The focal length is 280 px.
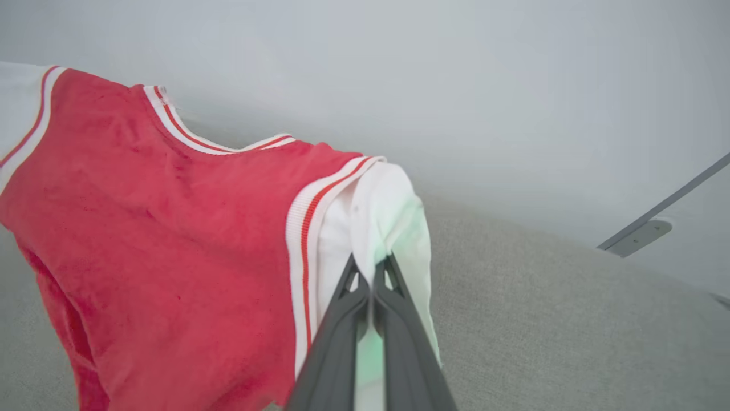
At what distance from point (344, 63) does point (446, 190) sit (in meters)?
0.301

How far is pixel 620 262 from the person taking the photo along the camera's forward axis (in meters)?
0.358

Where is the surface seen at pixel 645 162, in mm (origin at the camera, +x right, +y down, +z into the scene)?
(384, -57, 371)

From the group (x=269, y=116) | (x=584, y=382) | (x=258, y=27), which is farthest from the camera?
(x=269, y=116)

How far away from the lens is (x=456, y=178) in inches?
20.78

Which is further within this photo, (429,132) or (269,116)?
(269,116)

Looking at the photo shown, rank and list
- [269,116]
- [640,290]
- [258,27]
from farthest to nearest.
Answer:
1. [269,116]
2. [258,27]
3. [640,290]

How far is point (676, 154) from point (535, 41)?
242 mm

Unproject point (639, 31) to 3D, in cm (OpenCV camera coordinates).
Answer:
(27.9, -17.5, 26.9)

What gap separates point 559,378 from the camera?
0.274 m

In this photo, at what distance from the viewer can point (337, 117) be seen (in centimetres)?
52.0

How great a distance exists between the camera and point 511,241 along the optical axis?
0.367 m

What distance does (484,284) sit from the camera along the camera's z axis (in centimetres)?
32.9

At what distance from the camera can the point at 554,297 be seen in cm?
32.4

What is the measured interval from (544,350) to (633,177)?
0.296m

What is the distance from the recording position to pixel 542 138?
1.323ft

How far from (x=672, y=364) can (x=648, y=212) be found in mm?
257

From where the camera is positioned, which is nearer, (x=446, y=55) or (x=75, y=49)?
(x=446, y=55)

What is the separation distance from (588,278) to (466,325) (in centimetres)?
17.5

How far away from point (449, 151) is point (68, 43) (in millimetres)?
964

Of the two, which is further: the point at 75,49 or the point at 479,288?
the point at 75,49

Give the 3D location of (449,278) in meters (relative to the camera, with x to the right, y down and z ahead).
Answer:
(0.100, 0.087, 0.332)

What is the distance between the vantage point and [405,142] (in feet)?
1.663
